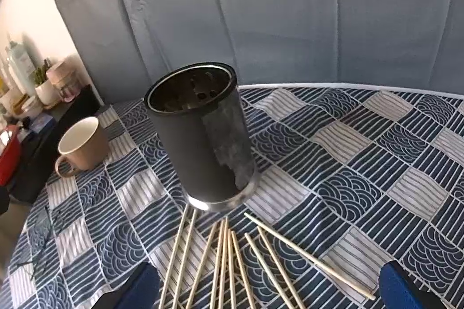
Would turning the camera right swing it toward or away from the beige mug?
away from

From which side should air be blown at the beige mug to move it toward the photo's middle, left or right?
left

